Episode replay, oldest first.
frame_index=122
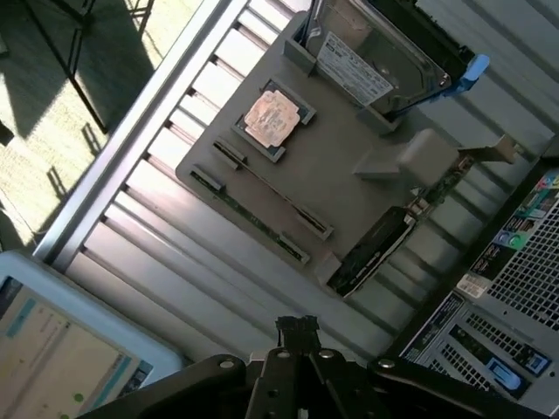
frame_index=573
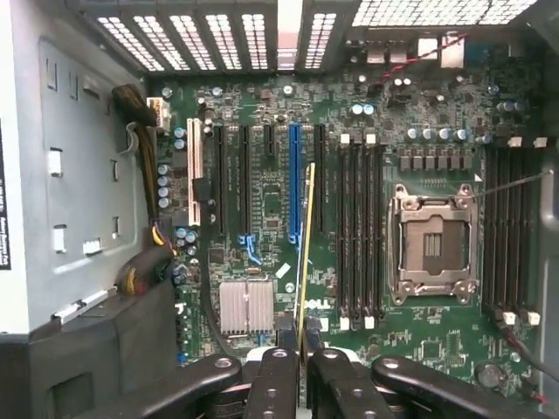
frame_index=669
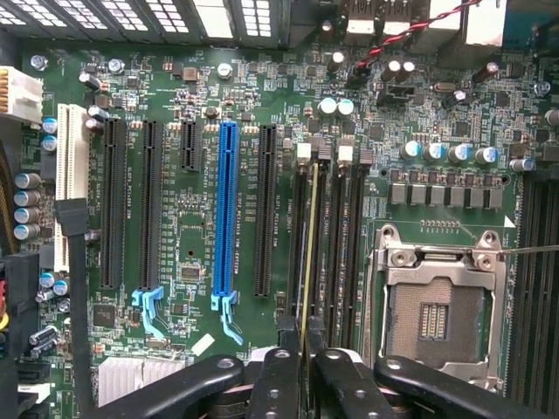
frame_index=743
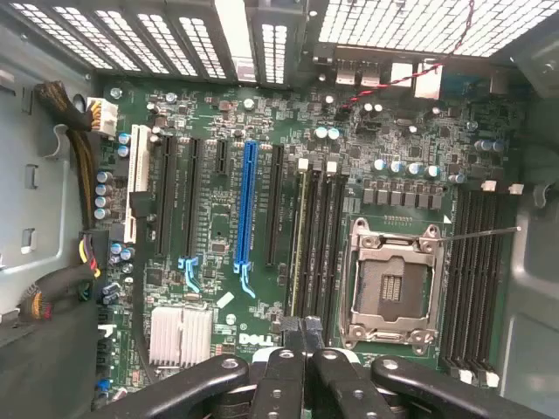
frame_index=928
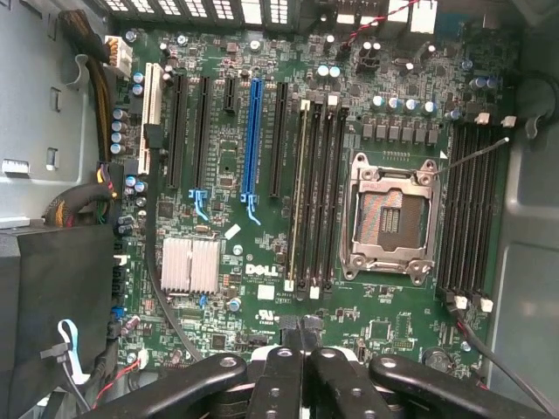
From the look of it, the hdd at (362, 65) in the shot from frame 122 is 25.3 centimeters from the camera.
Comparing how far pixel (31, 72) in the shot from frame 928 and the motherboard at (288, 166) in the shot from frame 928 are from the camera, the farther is the motherboard at (288, 166) in the shot from frame 928.
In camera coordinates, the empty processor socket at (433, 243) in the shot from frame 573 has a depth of 28.9 centimeters.
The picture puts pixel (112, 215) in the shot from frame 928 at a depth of 26.6 centimeters.
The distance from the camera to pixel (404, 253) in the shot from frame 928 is 27.6 centimeters.
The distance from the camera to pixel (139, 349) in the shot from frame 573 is 20.3 centimeters.
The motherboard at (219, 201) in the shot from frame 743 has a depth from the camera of 26.3 centimeters.
